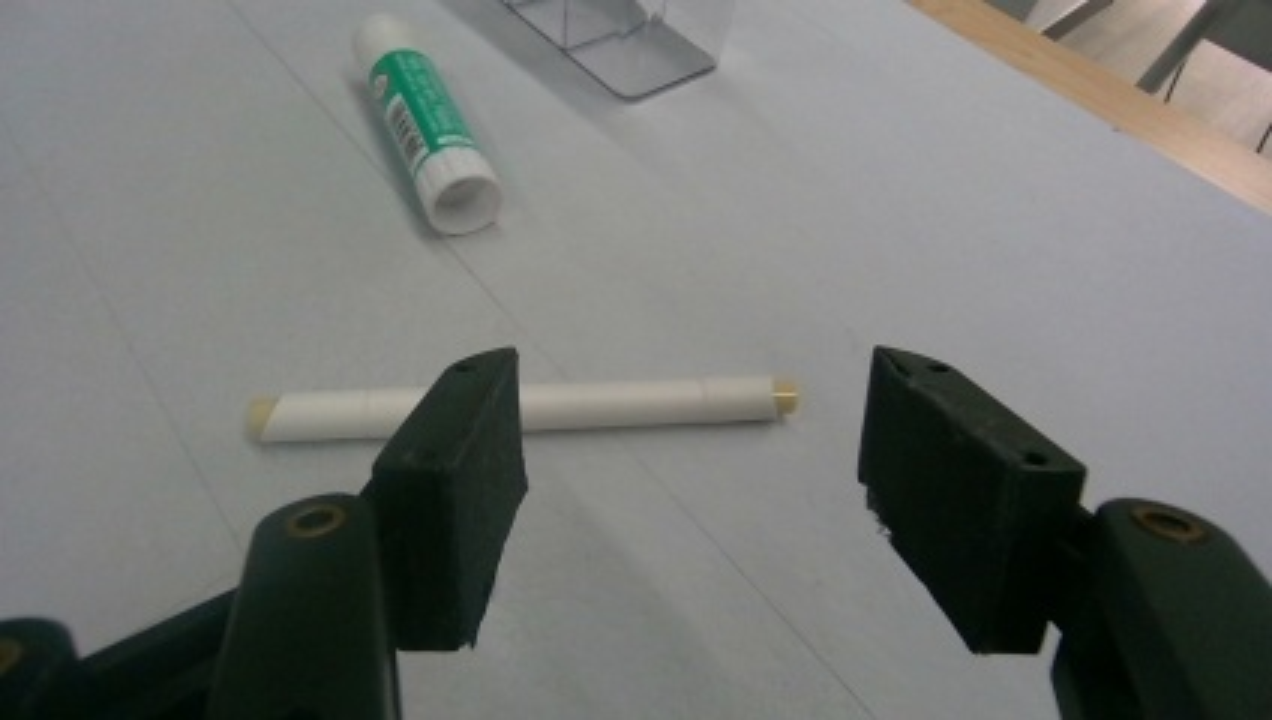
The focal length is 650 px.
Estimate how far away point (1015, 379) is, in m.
0.22
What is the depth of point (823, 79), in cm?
30.2
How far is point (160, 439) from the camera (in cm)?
16.8
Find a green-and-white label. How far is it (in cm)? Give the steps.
Pixel: (418, 103)
Opposite edges: (391, 139), (456, 109)
Apparent size = sqrt((456 - 391)^2 + (139 - 109)^2) = 72 px
True size: about 2.4 cm
Depth = focal length * true size / apparent size = 650 * 2.4 / 72 = 21.7 cm
